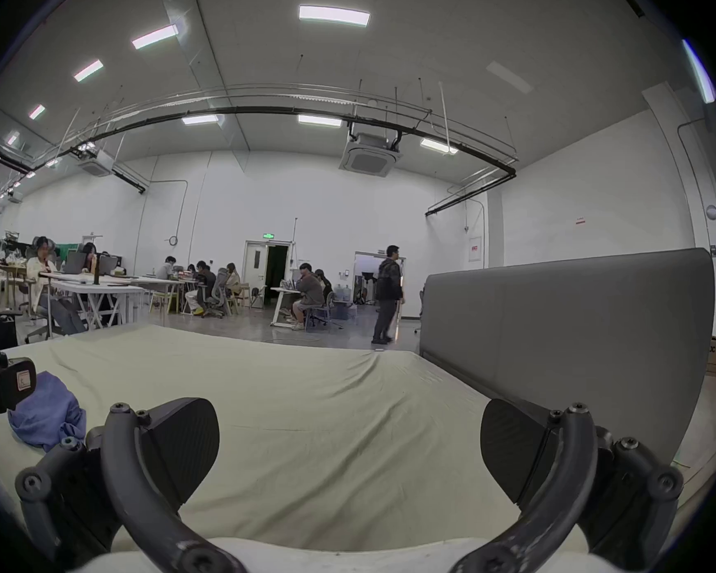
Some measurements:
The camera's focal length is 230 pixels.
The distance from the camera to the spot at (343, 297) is 665 centimeters.
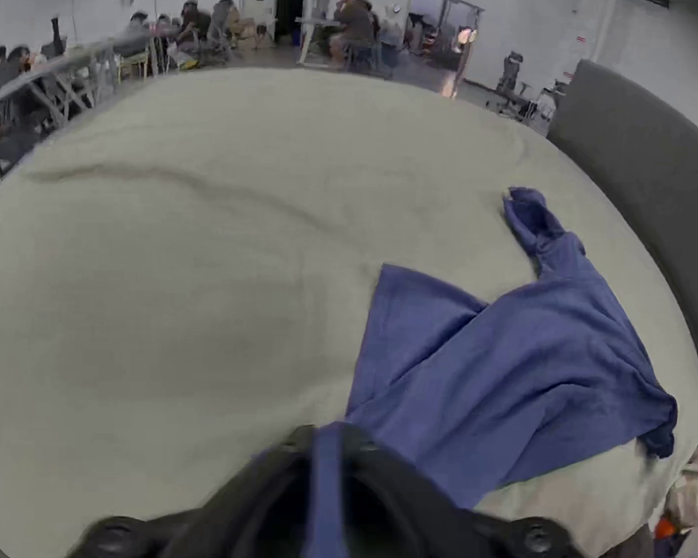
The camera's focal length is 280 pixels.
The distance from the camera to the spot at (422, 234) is 34 centimeters.
